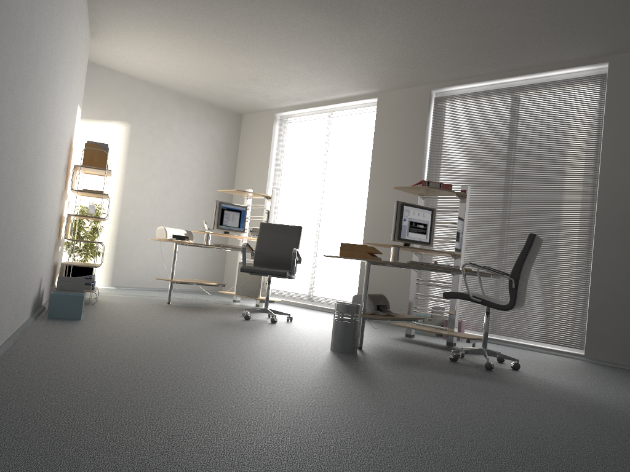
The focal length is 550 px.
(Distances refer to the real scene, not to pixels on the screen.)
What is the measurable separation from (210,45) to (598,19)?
12.9ft

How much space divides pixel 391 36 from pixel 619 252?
3.02 metres

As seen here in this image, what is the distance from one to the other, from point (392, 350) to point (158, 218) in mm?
4760

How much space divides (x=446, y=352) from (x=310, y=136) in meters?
4.51

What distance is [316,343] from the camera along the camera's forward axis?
4.46 m

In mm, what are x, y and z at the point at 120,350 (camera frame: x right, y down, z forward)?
(-1183, 699, 3325)

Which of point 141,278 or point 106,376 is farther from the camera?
point 141,278

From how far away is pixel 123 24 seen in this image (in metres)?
5.89

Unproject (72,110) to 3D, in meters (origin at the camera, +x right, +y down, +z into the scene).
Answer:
(-2.36, -1.22, 5.30)

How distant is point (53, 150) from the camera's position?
4.20 metres

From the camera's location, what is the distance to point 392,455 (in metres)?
1.97

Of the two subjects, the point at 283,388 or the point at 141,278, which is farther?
the point at 141,278

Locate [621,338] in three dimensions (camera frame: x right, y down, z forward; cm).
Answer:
(283, 95, 503)

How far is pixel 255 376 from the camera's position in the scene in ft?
9.88

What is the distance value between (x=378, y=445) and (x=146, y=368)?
4.70 ft

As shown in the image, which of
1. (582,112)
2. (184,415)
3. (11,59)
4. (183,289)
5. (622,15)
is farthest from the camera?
(183,289)

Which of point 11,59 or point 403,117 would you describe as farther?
point 403,117

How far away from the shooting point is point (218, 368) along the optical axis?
10.2 ft

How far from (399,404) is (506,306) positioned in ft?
5.64

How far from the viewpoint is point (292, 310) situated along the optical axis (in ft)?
23.7

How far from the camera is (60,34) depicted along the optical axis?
379 cm

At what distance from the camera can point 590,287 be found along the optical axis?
5261 millimetres

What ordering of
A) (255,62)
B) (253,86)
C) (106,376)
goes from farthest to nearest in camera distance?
(253,86) > (255,62) > (106,376)
